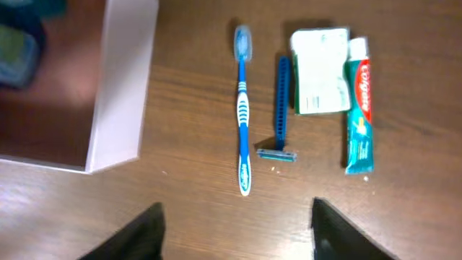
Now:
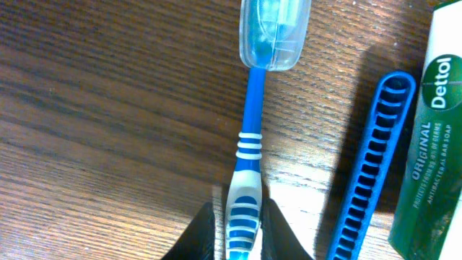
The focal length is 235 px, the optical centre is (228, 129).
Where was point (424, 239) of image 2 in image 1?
[297, 103]
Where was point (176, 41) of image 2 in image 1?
[215, 58]
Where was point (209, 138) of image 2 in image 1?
[228, 88]
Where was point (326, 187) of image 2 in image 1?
[272, 100]
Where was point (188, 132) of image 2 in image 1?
[221, 87]
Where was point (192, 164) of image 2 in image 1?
[223, 98]
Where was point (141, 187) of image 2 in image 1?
[206, 108]
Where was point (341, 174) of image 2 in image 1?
[277, 95]
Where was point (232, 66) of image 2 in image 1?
[233, 63]
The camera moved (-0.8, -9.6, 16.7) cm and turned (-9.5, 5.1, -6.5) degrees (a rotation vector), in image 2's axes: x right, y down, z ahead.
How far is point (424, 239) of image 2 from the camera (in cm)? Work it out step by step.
Same point in image 1: (297, 103)
Lens distortion: small
Corrected for the turn = (297, 103) rotated by (9.5, -5.1, 6.5) degrees = (281, 71)
Disparity in y = 71 − 239 = -168 px
Pixels from centre = 71 − 129 = -58 px
Depth = (focal length × move down − pixels from centre × move ahead) / disparity = (235 × (-9.6) − (-58) × 16.7) / (-168) = (-2256 − (-968.6)) / (-168) = -1287.4 / (-168) = 7.7 cm
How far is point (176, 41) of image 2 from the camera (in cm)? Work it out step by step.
Same point in image 1: (215, 58)
Lens distortion: small
Corrected for the turn = (215, 58) rotated by (9.5, -5.1, 6.5) degrees = (203, 10)
Disparity in y = 10 − 41 = -31 px
Pixels from centre = 10 − 129 = -119 px
Depth = (focal length × move down − pixels from centre × move ahead) / disparity = (235 × (-9.6) − (-119) × 16.7) / (-31) = (-2256 − (-1987.3)) / (-31) = -268.7 / (-31) = 8.7 cm
